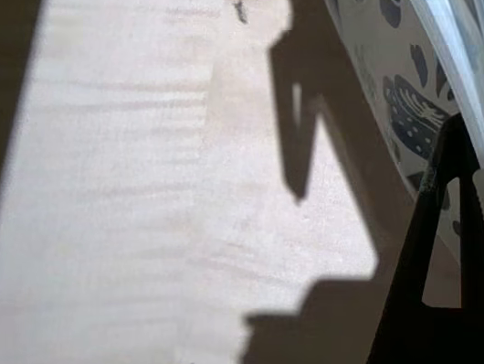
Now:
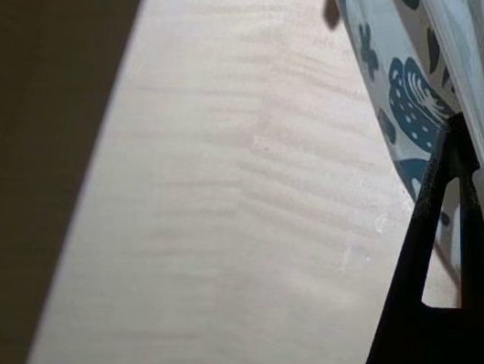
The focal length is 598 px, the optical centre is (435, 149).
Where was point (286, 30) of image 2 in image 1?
[198, 213]
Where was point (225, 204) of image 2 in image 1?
out of view
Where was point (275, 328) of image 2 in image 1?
out of view
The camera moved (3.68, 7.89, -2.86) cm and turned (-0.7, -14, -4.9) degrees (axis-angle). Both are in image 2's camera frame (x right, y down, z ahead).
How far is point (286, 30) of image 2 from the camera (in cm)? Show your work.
Same point in image 1: (198, 213)
Lens distortion: small
With the camera's turn undone = (198, 213) rotated by (0.7, 14, 4.9) degrees = (351, 189)
Parallax in y = 189 − 30 = 159 px
Pixels from centre = 189 − 149 = 40 px
Depth = (focal length × move down − pixels from centre × move ahead) ÷ parallax = (598 × 7.89 − 40 × (-2.86)) ÷ 159 = (4718.22 − (-114.4)) ÷ 159 = 4832.62 ÷ 159 = 30.4 cm
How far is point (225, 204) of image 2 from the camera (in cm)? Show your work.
Same point in image 1: out of view, so can't triangulate
Depth ≈ 28.5 cm
